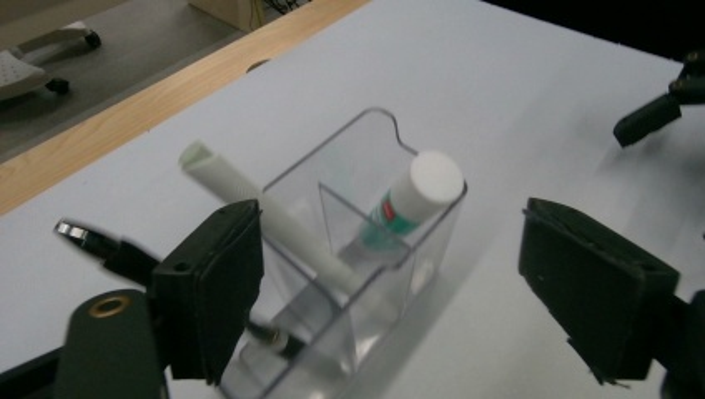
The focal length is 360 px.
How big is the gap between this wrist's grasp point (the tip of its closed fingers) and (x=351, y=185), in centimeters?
9.7

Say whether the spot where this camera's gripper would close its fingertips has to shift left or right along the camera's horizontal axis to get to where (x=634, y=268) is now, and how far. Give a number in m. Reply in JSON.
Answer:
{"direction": "right", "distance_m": 0.040}

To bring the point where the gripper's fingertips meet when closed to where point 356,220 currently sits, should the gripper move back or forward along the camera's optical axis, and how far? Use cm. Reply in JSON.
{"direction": "forward", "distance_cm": 6.3}

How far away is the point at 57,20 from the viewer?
1.08 metres

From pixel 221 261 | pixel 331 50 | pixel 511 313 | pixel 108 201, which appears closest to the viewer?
pixel 221 261

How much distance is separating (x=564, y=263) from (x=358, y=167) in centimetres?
13.4

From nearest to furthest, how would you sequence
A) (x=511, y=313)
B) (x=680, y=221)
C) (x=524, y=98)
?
(x=511, y=313) < (x=680, y=221) < (x=524, y=98)

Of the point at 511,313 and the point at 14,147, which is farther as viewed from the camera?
the point at 14,147

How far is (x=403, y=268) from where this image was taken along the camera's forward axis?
0.15 meters

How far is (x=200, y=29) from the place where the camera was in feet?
5.54

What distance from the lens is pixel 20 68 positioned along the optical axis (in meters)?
1.34

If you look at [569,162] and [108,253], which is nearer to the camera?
[108,253]

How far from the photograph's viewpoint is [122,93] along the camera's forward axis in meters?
1.41

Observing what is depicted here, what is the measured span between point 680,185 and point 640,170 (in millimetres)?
27

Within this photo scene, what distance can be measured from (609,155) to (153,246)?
358mm

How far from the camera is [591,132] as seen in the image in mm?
307

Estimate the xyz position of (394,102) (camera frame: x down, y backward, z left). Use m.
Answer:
(-0.093, -0.343, -0.040)

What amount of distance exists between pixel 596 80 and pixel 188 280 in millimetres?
412

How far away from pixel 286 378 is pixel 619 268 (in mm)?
93

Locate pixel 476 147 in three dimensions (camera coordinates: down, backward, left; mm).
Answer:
(-44, -302, -103)

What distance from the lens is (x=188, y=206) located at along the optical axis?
0.28 m

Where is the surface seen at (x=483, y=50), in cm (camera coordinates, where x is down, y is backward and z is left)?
(-16.1, -38.8, -14.0)

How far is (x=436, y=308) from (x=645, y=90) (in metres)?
0.30

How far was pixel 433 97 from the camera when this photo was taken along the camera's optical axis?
0.34 m

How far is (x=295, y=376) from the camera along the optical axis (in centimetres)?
12.0

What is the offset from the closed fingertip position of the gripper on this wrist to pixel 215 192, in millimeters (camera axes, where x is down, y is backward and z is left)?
(-10, -16, 59)

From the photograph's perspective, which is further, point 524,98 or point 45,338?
point 524,98
